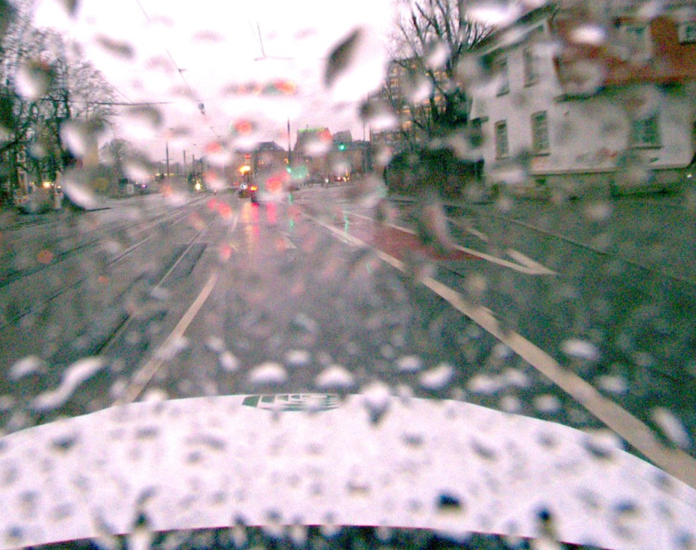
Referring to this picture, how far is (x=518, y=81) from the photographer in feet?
91.0

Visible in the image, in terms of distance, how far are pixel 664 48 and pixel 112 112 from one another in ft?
114

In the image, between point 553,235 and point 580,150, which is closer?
point 553,235

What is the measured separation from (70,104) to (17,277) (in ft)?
112

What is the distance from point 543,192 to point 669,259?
16.9m

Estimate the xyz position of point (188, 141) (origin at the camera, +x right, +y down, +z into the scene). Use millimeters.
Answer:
(-8935, -7279, 30345)

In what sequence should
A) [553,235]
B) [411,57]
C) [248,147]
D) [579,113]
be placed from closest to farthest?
[553,235], [579,113], [411,57], [248,147]

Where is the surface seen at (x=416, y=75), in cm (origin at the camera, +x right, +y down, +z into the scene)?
(502, -1469, 4187)

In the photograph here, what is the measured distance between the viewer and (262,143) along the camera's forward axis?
53.4m

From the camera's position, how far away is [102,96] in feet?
125

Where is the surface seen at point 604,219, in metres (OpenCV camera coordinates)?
(6.87, -1.59, 16.55)

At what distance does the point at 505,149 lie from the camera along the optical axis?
30234 mm

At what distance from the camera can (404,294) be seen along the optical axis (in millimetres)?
7806

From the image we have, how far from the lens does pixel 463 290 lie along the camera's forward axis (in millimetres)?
7981

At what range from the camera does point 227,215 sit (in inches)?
2123

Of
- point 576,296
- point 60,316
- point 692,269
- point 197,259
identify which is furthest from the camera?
point 197,259

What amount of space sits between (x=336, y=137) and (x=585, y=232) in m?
28.2

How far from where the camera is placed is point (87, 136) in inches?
1597

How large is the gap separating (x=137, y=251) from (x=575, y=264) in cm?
911

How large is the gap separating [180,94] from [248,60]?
13.8 ft

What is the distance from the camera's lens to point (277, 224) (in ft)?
180

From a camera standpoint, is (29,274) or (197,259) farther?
(197,259)

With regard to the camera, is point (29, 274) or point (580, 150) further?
point (580, 150)
